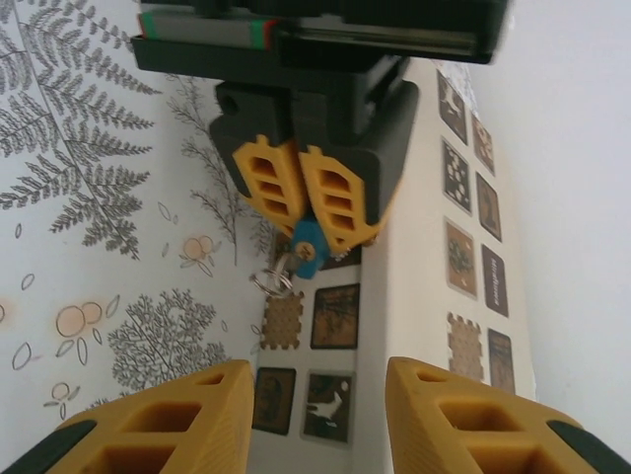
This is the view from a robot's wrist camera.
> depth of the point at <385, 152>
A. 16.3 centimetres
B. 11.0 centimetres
B
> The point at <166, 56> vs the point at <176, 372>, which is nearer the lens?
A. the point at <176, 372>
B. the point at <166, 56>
B
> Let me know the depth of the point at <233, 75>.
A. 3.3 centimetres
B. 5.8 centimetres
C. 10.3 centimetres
C
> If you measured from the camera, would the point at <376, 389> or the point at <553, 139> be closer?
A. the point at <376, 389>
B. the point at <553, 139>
A
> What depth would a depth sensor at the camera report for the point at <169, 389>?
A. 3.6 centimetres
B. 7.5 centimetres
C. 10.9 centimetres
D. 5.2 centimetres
B
